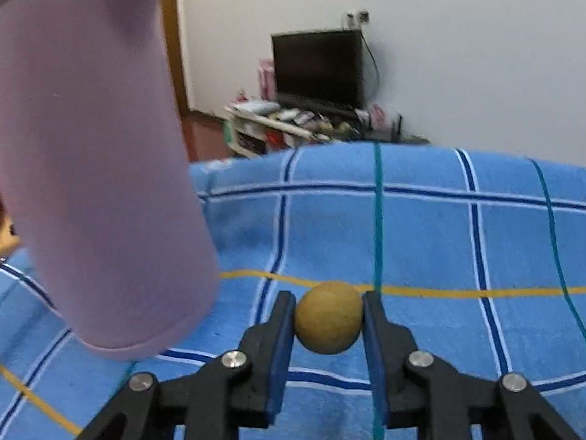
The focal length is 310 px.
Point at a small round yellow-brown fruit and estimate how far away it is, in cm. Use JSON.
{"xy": [329, 318], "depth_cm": 10.3}
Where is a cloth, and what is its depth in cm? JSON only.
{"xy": [438, 231], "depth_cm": 22.8}
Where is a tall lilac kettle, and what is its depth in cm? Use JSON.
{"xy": [88, 160], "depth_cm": 11.0}
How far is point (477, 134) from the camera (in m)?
1.28
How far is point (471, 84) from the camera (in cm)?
119.3
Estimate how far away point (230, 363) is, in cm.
7.6
